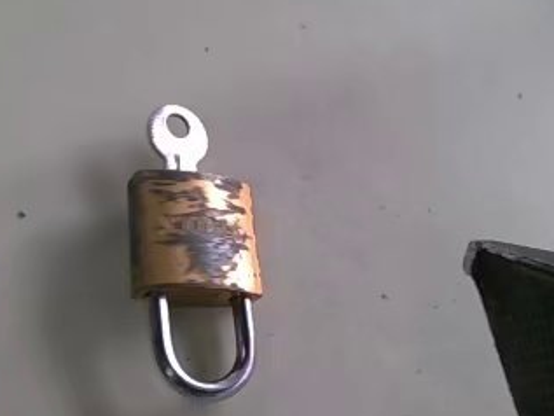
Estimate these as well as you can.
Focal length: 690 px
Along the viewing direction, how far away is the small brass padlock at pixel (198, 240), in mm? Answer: 120 mm.
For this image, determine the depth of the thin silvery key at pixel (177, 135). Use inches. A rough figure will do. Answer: 5 in.
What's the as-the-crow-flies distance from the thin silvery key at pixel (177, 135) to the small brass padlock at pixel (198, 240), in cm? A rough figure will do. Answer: 3 cm.
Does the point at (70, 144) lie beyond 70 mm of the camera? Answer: Yes.
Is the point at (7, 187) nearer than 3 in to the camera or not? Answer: No.
